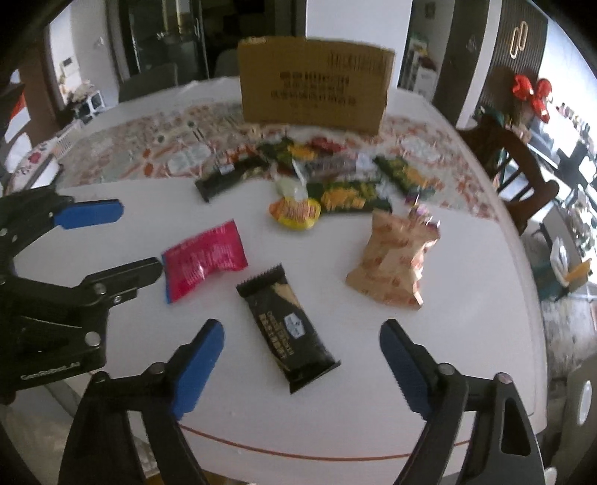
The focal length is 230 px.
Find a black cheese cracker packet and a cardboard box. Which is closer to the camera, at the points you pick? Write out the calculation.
Black cheese cracker packet: pixel (293, 341), depth: about 15.4 cm
Cardboard box: pixel (293, 80), depth: about 26.7 cm
Depths: 15.4 < 26.7
Closer to the camera: black cheese cracker packet
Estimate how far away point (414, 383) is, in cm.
6.9
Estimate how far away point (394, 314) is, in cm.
17.4
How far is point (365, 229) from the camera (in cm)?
22.0
